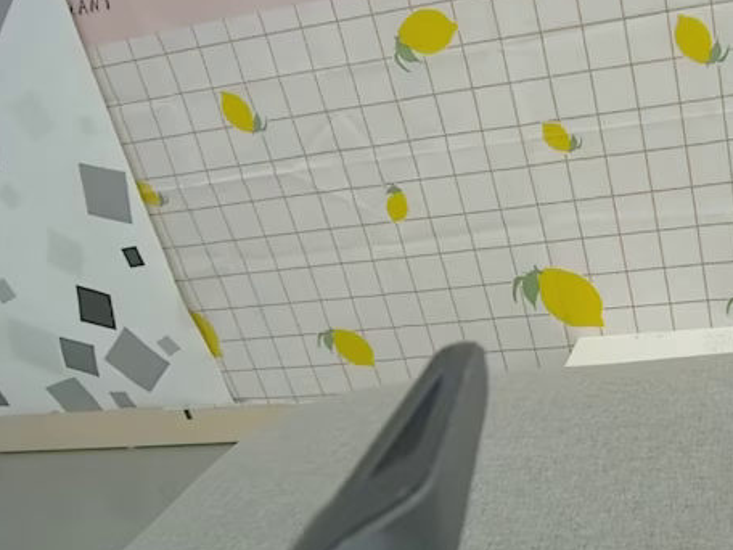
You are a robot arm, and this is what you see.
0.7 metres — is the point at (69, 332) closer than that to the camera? nope
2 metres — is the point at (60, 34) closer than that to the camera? yep
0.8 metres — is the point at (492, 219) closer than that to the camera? nope
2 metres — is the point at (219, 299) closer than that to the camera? yep
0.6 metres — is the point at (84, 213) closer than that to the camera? nope
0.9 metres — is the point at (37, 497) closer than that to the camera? nope
